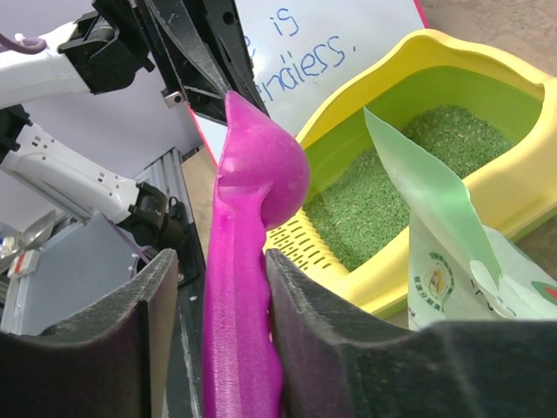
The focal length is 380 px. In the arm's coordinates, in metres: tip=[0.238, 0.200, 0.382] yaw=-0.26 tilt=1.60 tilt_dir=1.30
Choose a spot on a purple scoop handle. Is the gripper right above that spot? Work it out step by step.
Purple scoop handle: pixel (241, 387)
Spot straight below the gripper: (220, 253)
Gap right in the picture ≈ 0.016 m
Gap up in the picture ≈ -0.055 m
Picture right, in the arm's axes = (cos(yaw), sin(yaw)) = (cos(-0.26), sin(-0.26)) = (0.966, -0.257)
Picture up, in the arm's axes = (-sin(yaw), cos(yaw)) = (0.257, 0.966)
Move = gap right · picture right + gap up · picture up = 0.016 · (0.966, -0.257) + (-0.055) · (0.257, 0.966) = (0.001, -0.057) m
New position = tip + move = (0.238, 0.200) + (0.001, -0.057) = (0.239, 0.143) m
Distance to move = √(0.001² + (-0.057)²) = 0.057 m
Lined up (within 0.02 m)? 0.057 ≥ 0.02, so no
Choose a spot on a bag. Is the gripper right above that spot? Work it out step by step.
Bag: pixel (474, 280)
Spot straight below the gripper: (220, 253)
Gap right in the picture ≈ 0.086 m
Gap up in the picture ≈ 0.014 m (measured parallel to the ground, though from here the point appears below the landing spot)
Picture right, in the arm's axes = (cos(yaw), sin(yaw)) = (cos(-0.26), sin(-0.26)) = (0.966, -0.257)
Picture up, in the arm's axes = (-sin(yaw), cos(yaw)) = (0.257, 0.966)
Move = gap right · picture right + gap up · picture up = 0.086 · (0.966, -0.257) + 0.014 · (0.257, 0.966) = (0.087, -0.009) m
New position = tip + move = (0.238, 0.200) + (0.087, -0.009) = (0.325, 0.191) m
Distance to move = √(0.087² + (-0.009)²) = 0.087 m
Lined up (within 0.02 m)? 0.087 ≥ 0.02, so no
